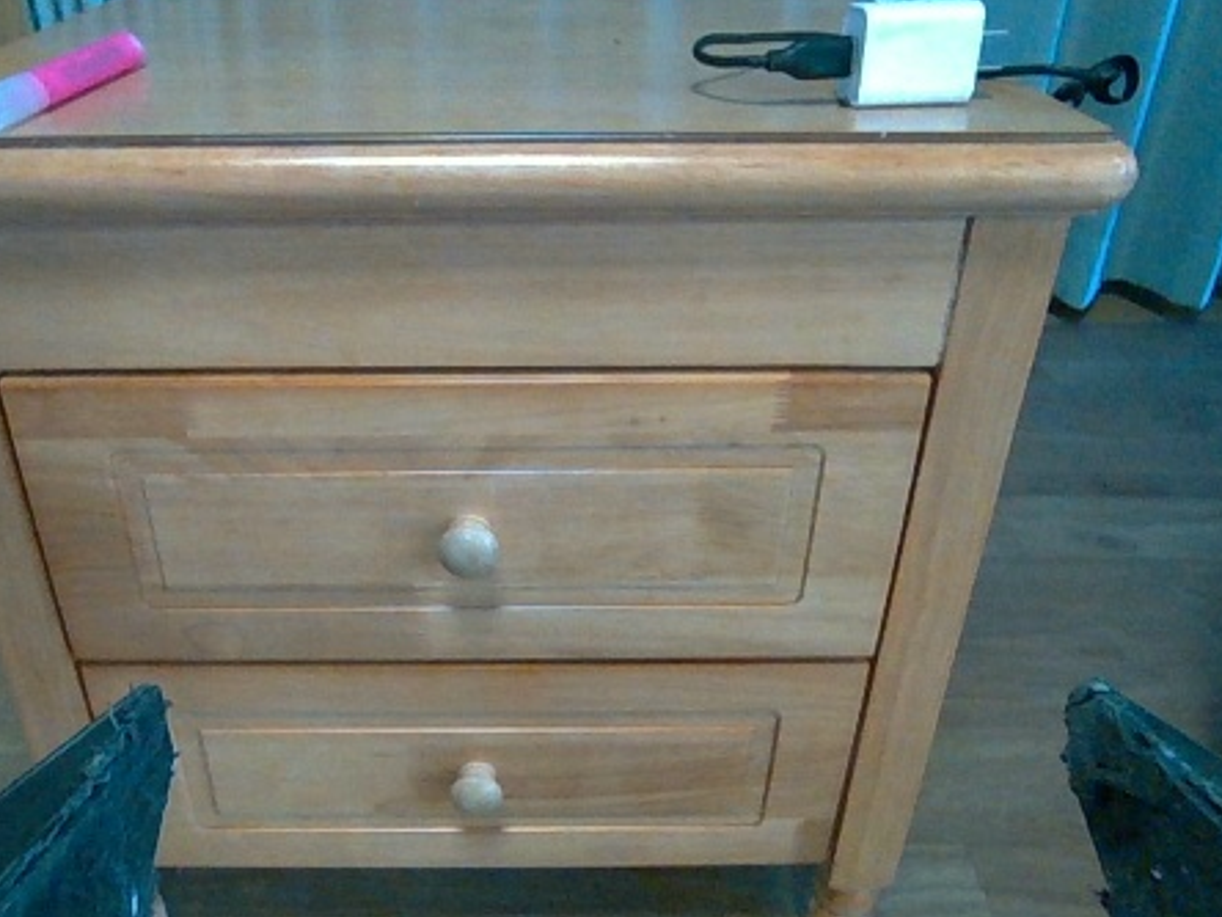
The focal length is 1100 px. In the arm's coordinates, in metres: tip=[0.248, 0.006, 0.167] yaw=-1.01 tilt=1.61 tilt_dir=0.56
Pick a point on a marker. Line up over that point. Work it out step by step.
Marker: pixel (53, 83)
Going straight down, the gripper lands: below the image
Gap right in the image ≈ -0.185 m
Gap up in the image ≈ 0.362 m
Image right, in the arm's axes = (cos(yaw), sin(yaw)) = (cos(-1.01), sin(-1.01)) = (0.532, -0.847)
Image up, in the arm's axes = (-sin(yaw), cos(yaw)) = (0.847, 0.532)
Move = gap right * image right + gap up * image up = -0.185 * (0.532, -0.847) + 0.362 * (0.847, 0.532) = (0.208, 0.349) m
New position = tip + move = (0.248, 0.006) + (0.208, 0.349) = (0.456, 0.355) m
Distance to move = sqrt(0.208^2 + 0.349^2) = 0.406 m
Lined up already (within 0.02 m)? 0.406 >= 0.02, so no
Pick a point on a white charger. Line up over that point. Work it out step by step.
White charger: pixel (912, 48)
Going straight down, the gripper lands: below the image
Gap right in the image ≈ 0.145 m
Gap up in the image ≈ 0.364 m
Image right, in the arm's axes = (cos(yaw), sin(yaw)) = (cos(-1.01), sin(-1.01)) = (0.532, -0.847)
Image up, in the arm's axes = (-sin(yaw), cos(yaw)) = (0.847, 0.532)
Move = gap right * image right + gap up * image up = 0.145 * (0.532, -0.847) + 0.364 * (0.847, 0.532) = (0.385, 0.071) m
New position = tip + move = (0.248, 0.006) + (0.385, 0.071) = (0.633, 0.077) m
Distance to move = sqrt(0.385^2 + 0.071^2) = 0.391 m
Lined up already (within 0.02 m)? 0.391 >= 0.02, so no
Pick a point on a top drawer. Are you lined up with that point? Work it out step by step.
Top drawer: pixel (262, 513)
Going straight down, the gripper lands: below the image
Gap right in the image ≈ -0.119 m
Gap up in the image ≈ 0.327 m
Image right, in the arm's axes = (cos(yaw), sin(yaw)) = (cos(-1.01), sin(-1.01)) = (0.532, -0.847)
Image up, in the arm's axes = (-sin(yaw), cos(yaw)) = (0.847, 0.532)
Move = gap right * image right + gap up * image up = -0.119 * (0.532, -0.847) + 0.327 * (0.847, 0.532) = (0.214, 0.275) m
New position = tip + move = (0.248, 0.006) + (0.214, 0.275) = (0.462, 0.281) m
Distance to move = sqrt(0.214^2 + 0.275^2) = 0.348 m
Lined up (within 0.02 m)? 0.348 >= 0.02, so no
